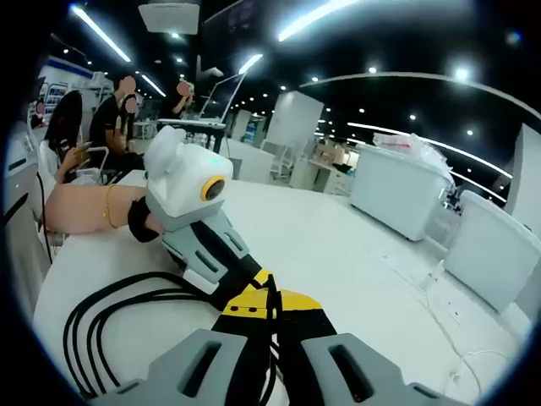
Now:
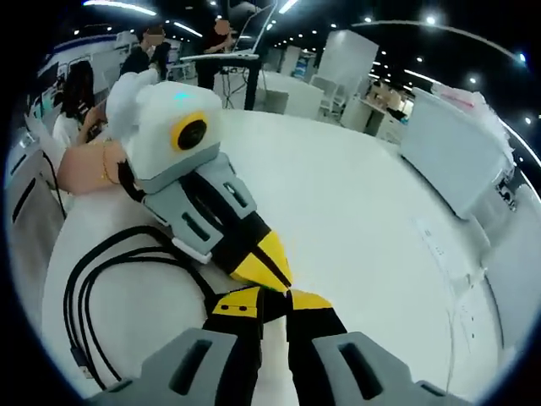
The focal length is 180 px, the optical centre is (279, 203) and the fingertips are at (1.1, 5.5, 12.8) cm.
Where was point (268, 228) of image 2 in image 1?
[259, 266]
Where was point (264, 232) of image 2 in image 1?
[257, 269]
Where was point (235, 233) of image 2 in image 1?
[236, 268]
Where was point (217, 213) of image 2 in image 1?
[220, 254]
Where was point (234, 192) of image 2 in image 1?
[231, 239]
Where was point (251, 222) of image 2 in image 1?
[247, 261]
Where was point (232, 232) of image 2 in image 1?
[233, 268]
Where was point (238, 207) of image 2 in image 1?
[236, 250]
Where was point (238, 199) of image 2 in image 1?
[236, 244]
